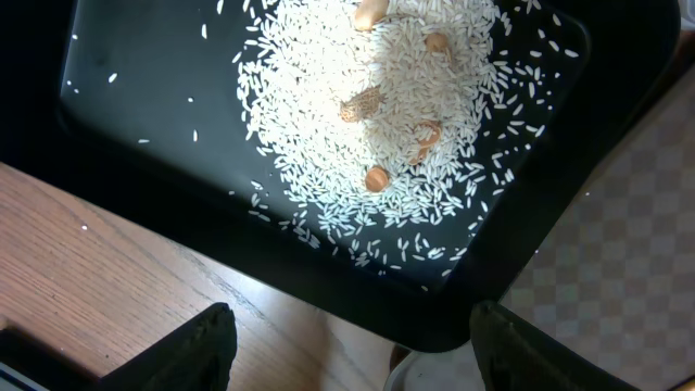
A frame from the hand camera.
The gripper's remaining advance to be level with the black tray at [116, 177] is 0.106 meters.
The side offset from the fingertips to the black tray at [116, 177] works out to 0.128 meters to the left.
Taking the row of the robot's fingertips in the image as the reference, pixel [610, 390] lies below it.
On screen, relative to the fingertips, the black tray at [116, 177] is higher.
